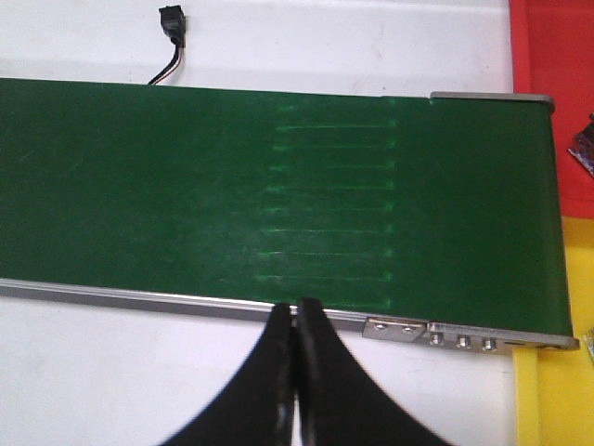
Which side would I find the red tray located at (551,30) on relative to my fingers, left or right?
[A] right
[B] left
[A] right
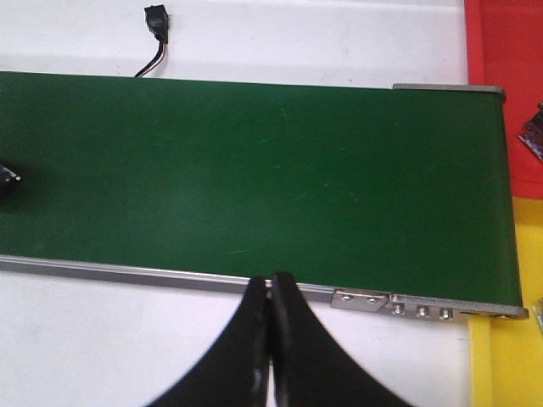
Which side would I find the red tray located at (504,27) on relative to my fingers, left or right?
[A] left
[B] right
[B] right
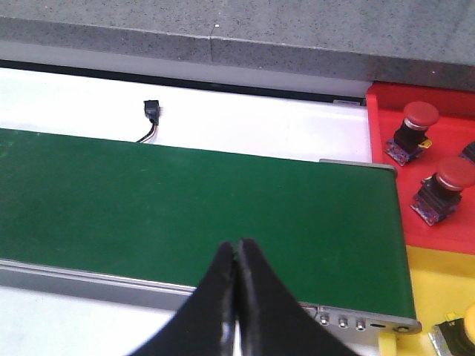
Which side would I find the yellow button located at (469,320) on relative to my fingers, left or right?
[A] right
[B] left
[A] right
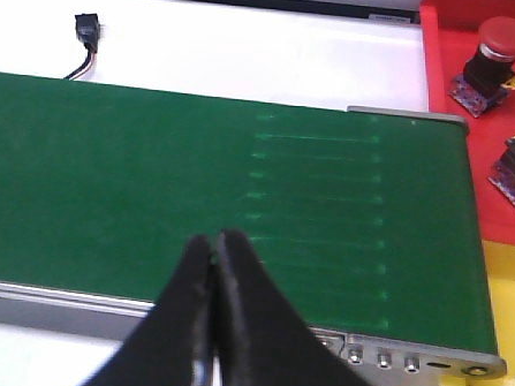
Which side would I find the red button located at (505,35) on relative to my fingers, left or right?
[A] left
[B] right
[B] right
